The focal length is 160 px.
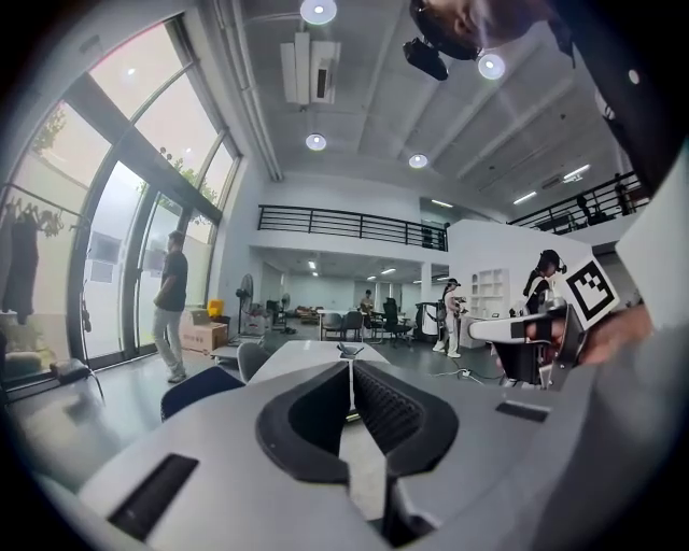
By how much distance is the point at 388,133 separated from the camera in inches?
155.45

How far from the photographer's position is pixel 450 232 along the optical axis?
478.1 centimetres

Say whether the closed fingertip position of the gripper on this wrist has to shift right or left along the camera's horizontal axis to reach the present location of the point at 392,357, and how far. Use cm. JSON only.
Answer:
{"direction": "right", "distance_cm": 89.3}

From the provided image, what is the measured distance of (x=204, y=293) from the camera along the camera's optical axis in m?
2.755

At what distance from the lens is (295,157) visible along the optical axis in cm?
466.4

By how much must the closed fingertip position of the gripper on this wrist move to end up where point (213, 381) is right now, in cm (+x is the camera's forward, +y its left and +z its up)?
(32.9, 50.6, -33.4)

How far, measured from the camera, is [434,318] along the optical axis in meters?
3.876

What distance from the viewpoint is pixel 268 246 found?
4262 mm

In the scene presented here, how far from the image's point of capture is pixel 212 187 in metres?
2.671

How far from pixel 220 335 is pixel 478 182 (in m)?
9.430

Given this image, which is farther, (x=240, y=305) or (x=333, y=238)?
(x=333, y=238)

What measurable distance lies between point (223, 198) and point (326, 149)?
3.601 metres

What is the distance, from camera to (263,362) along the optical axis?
889mm

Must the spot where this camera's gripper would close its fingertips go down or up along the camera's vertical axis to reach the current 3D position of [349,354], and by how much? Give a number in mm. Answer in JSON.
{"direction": "down", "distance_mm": 369}

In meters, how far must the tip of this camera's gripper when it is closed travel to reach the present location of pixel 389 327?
4.071

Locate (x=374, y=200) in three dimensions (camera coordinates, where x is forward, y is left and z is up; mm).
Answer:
(4991, -868, 2532)

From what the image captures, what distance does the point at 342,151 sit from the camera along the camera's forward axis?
4652 mm

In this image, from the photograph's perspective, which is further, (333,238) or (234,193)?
(333,238)

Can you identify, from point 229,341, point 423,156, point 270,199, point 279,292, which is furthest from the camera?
point 279,292

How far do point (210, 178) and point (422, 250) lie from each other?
233.44 inches

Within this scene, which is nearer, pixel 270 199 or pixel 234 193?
pixel 234 193

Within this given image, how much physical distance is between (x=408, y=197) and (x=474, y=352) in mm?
5095

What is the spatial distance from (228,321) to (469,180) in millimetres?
9149

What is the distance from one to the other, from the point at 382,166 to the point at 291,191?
3263mm

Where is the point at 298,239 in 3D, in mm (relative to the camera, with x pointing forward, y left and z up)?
(4401, 1376, 1082)

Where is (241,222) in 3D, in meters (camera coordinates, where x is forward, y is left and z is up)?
(3.587, 2.692, 1.416)

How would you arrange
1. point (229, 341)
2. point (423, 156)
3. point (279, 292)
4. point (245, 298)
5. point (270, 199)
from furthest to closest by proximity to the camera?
point (279, 292), point (270, 199), point (423, 156), point (245, 298), point (229, 341)
